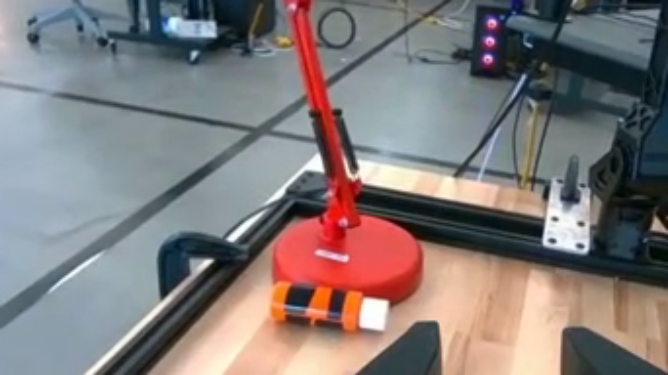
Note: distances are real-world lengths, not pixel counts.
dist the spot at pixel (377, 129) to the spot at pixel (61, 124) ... 1.46 metres
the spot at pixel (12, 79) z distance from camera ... 3.65 metres
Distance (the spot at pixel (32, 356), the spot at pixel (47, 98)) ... 1.98 metres
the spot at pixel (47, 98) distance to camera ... 3.43 metres
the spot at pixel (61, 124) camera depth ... 3.16 metres
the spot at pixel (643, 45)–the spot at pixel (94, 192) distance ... 2.14 metres
